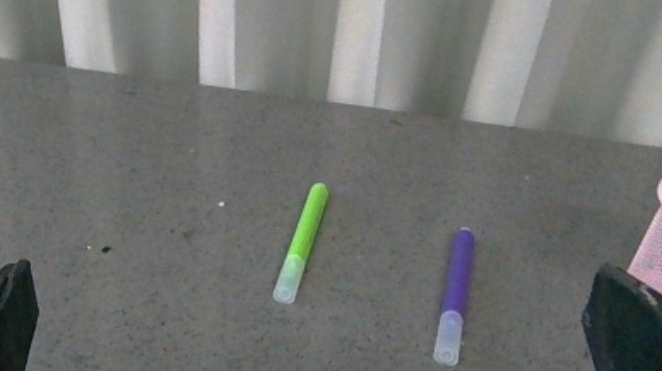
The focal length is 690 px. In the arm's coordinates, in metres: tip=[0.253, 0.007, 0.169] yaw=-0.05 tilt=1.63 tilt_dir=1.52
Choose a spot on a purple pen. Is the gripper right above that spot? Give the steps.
Purple pen: at (450, 330)
Going straight down, the gripper lands: below the image
Gap right in the image ≈ 0.135 m
Gap up in the image ≈ 0.266 m
Image right, in the arm's axes = (cos(yaw), sin(yaw)) = (cos(-0.05), sin(-0.05)) = (0.999, -0.050)
Image up, in the arm's axes = (-sin(yaw), cos(yaw)) = (0.050, 0.999)
Move = gap right × image right + gap up × image up = 0.135 × (0.999, -0.050) + 0.266 × (0.050, 0.999) = (0.148, 0.259) m
New position = tip + move = (0.253, 0.007) + (0.148, 0.259) = (0.401, 0.266) m
Length of the move = √(0.148² + 0.259²) = 0.298 m
Lined up (within 0.02 m)? 0.298 ≥ 0.02, so no
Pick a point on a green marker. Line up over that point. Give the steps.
Green marker: at (295, 265)
Going straight down, the gripper lands: below the image
Gap right in the image ≈ 0.036 m
Gap up in the image ≈ 0.323 m
Image right, in the arm's axes = (cos(yaw), sin(yaw)) = (cos(-0.05), sin(-0.05)) = (0.999, -0.050)
Image up, in the arm's axes = (-sin(yaw), cos(yaw)) = (0.050, 0.999)
Move = gap right × image right + gap up × image up = 0.036 × (0.999, -0.050) + 0.323 × (0.050, 0.999) = (0.052, 0.321) m
New position = tip + move = (0.253, 0.007) + (0.052, 0.321) = (0.305, 0.328) m
Length of the move = √(0.052² + 0.321²) = 0.325 m
Already lined up (within 0.02 m)? 0.325 ≥ 0.02, so no
